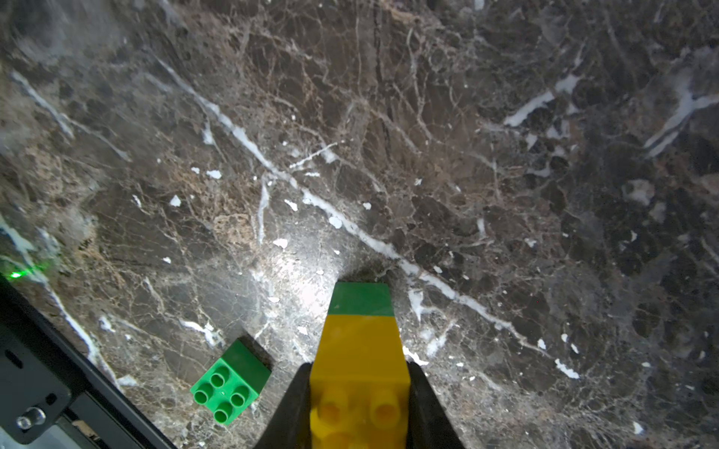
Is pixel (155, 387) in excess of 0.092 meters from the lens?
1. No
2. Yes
2
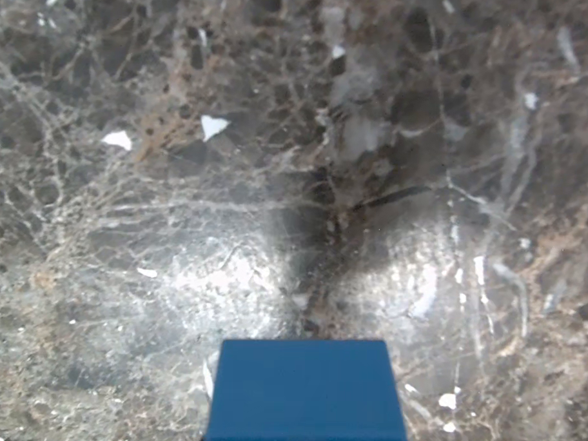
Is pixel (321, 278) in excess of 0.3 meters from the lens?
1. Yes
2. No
2
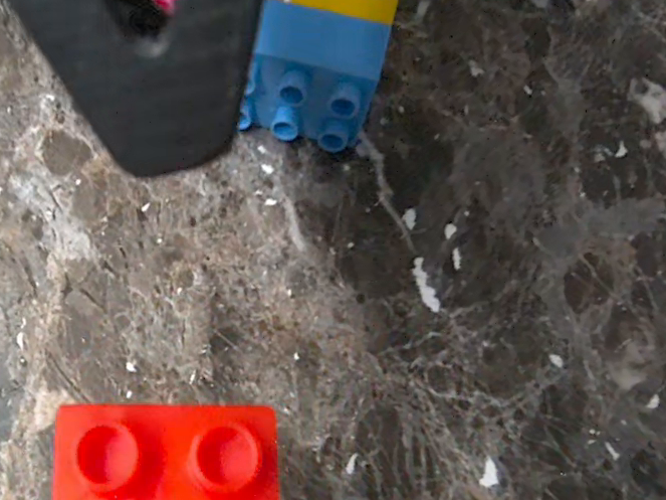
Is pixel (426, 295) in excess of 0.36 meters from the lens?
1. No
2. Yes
1
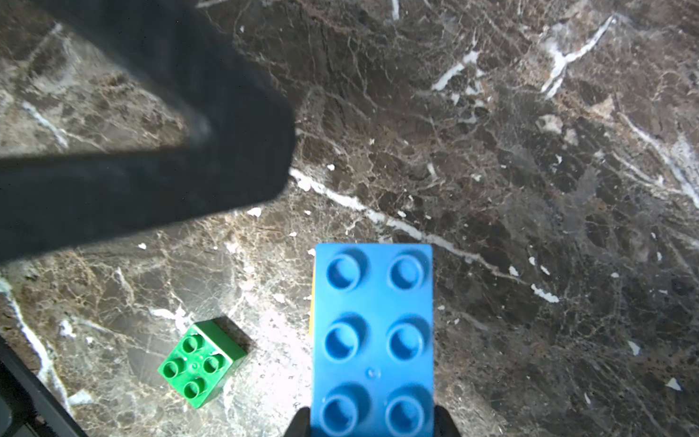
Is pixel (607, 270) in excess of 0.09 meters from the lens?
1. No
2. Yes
2
